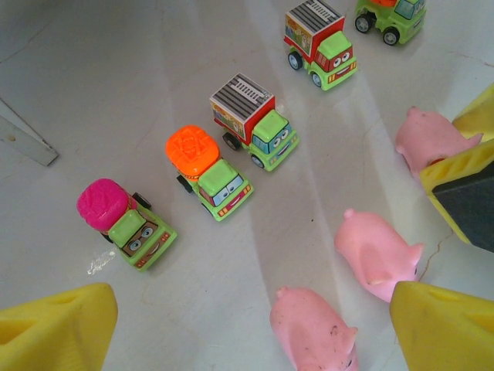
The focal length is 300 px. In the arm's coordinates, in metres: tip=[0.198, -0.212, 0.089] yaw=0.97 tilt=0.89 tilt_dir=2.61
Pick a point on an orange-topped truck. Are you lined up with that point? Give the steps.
Orange-topped truck: at (209, 171)
Where the gripper would land, going straight down: (265, 310)
Error right in the image ≈ -0.026 m
Error up in the image ≈ 0.068 m
Image right, in the arm's axes = (cos(yaw), sin(yaw)) = (cos(0.97), sin(0.97)) = (0.565, 0.825)
Image up, in the arm's axes = (-sin(yaw), cos(yaw)) = (-0.825, 0.565)
Move = error right · image right + error up · image up = -0.026 · (0.565, 0.825) + 0.068 · (-0.825, 0.565) = (-0.071, 0.017) m
Goal = tip + move = (0.198, -0.212) + (-0.071, 0.017) = (0.127, -0.195) m
Distance to move = √((-0.071)² + 0.017²) = 0.073 m
Lined up (within 0.02 m)? 0.073 ≥ 0.02, so no
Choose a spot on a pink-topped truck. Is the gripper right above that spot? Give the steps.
Pink-topped truck: at (124, 220)
Where the gripper would land, going straight down: (265, 310)
Error right in the image ≈ -0.071 m
Error up in the image ≈ 0.043 m
Image right, in the arm's axes = (cos(yaw), sin(yaw)) = (cos(0.97), sin(0.97)) = (0.565, 0.825)
Image up, in the arm's axes = (-sin(yaw), cos(yaw)) = (-0.825, 0.565)
Move = error right · image right + error up · image up = -0.071 · (0.565, 0.825) + 0.043 · (-0.825, 0.565) = (-0.076, -0.034) m
Goal = tip + move = (0.198, -0.212) + (-0.076, -0.034) = (0.122, -0.246) m
Distance to move = √((-0.076)² + (-0.034)²) = 0.083 m
Lined up (within 0.02 m)? 0.083 ≥ 0.02, so no
